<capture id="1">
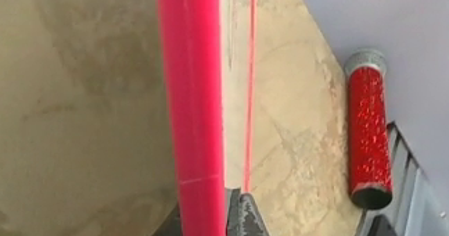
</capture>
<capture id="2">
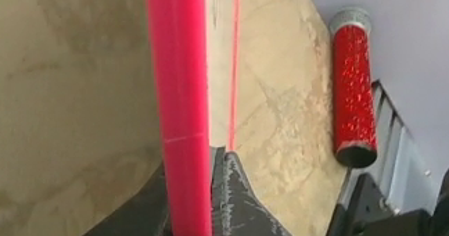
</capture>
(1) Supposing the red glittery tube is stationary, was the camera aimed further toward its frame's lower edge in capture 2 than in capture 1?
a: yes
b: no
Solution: a
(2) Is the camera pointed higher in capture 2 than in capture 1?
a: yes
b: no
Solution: b
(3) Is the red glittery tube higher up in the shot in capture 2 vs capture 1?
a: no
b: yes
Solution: b
